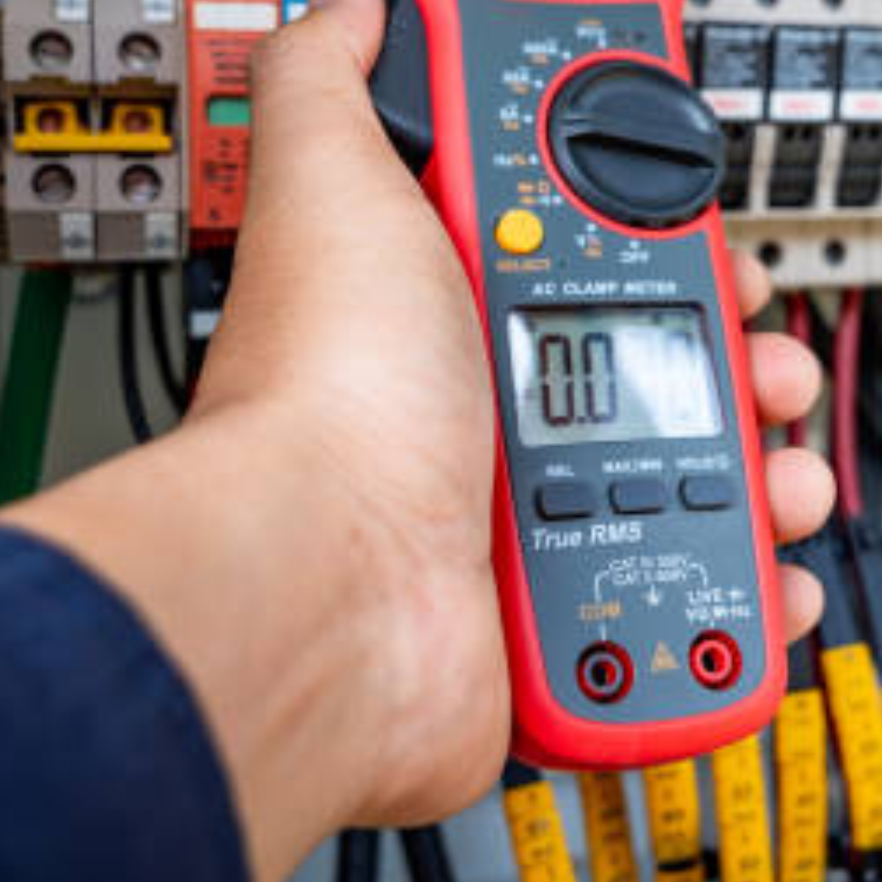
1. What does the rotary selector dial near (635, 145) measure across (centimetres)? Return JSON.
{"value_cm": 3.5}
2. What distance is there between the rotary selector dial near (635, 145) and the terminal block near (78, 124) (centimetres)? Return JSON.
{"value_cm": 11.8}
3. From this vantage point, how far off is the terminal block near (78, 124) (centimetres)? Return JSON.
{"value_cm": 30.7}
